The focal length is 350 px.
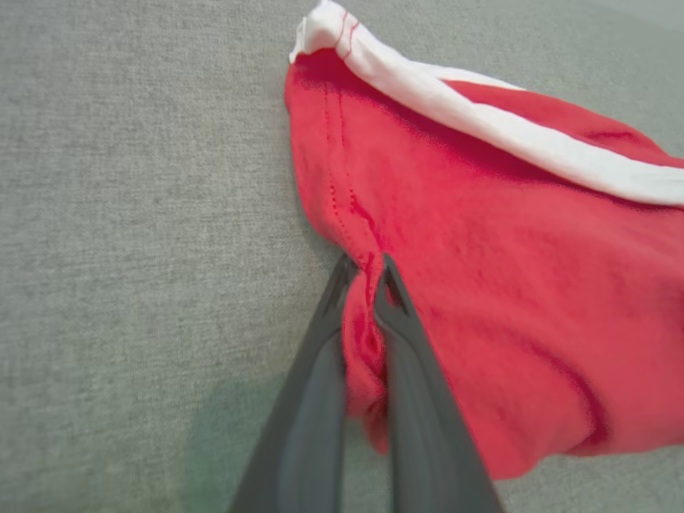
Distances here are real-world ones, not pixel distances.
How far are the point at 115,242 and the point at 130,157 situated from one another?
1.16 inches

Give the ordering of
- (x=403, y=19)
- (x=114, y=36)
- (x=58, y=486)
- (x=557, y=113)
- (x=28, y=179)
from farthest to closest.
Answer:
(x=403, y=19) > (x=557, y=113) > (x=114, y=36) > (x=28, y=179) > (x=58, y=486)

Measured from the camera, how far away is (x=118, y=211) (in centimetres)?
10.5

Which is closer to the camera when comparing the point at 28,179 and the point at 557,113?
the point at 28,179

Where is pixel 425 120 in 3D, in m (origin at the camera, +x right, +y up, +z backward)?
(0.034, 0.056, -0.138)

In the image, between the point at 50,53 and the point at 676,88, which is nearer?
the point at 50,53

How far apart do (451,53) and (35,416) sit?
0.22 metres

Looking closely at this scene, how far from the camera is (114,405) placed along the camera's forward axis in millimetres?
89

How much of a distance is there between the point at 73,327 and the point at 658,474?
8.28 inches

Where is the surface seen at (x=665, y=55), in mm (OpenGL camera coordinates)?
(302, 188, -294)

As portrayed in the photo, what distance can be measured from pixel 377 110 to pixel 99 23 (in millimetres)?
111

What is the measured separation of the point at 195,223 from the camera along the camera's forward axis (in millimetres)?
110

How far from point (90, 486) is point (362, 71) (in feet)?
0.48

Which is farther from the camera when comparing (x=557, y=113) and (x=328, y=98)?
(x=557, y=113)

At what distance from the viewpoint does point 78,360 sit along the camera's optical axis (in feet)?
0.29

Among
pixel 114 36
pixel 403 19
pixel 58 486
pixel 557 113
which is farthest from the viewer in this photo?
pixel 403 19

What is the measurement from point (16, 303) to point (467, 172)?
0.15 meters

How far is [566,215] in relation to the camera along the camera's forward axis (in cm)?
12.6

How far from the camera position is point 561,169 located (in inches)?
5.26

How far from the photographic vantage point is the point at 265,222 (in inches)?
4.56

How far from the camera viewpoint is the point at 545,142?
13.3 centimetres

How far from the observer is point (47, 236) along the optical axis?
0.10 metres

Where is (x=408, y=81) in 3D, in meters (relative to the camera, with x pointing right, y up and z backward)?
(0.025, 0.065, -0.125)
